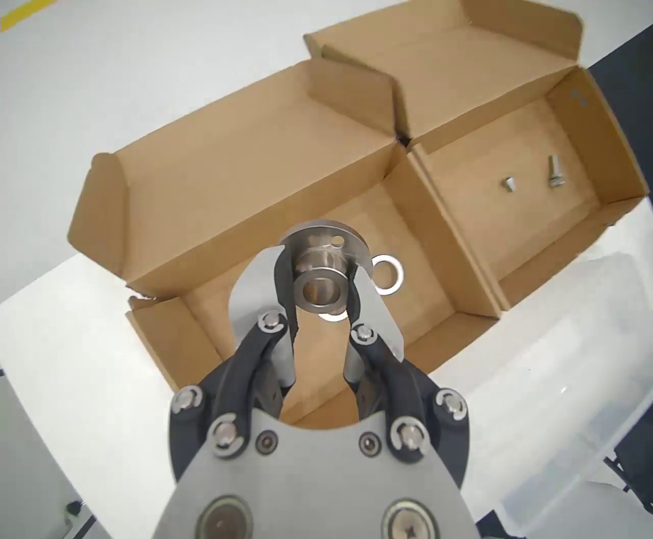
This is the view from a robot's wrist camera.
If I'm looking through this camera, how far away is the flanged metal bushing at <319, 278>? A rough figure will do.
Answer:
~12 centimetres.
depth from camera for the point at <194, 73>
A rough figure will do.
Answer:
~38 centimetres.
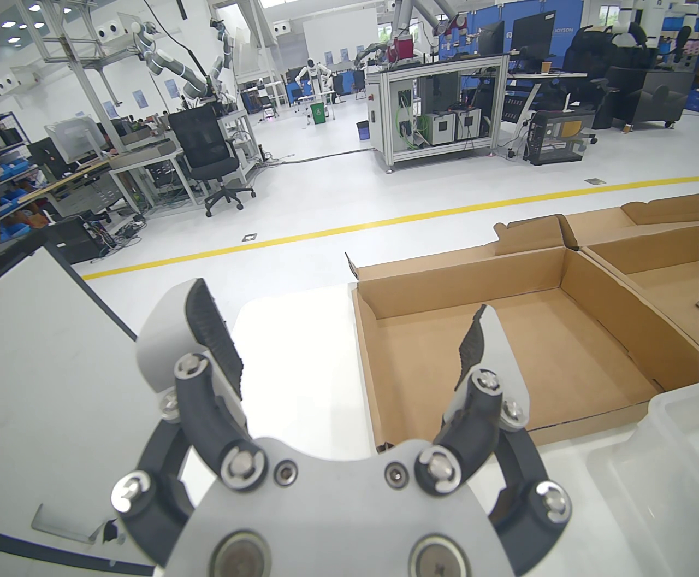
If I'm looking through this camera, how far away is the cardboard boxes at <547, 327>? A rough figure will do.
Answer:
~34 centimetres.
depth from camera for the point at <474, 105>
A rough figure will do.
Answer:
~280 centimetres.
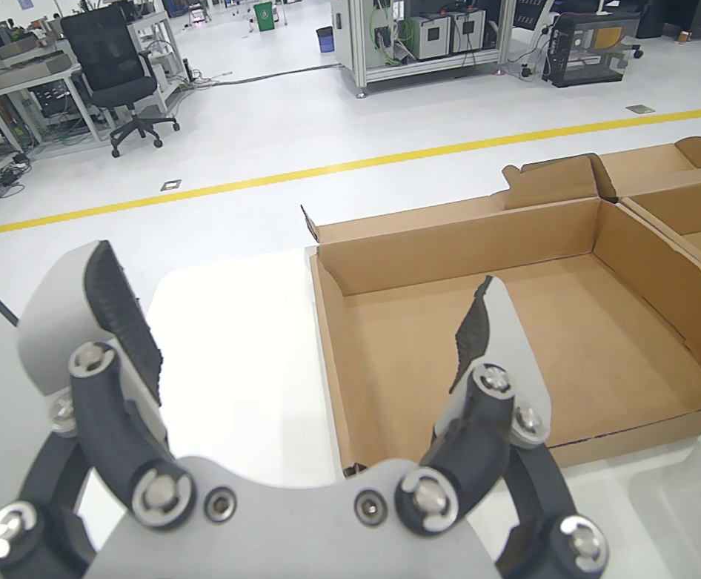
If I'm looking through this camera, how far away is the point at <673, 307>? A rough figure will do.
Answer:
~35 centimetres.
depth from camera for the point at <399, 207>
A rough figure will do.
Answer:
~173 centimetres.
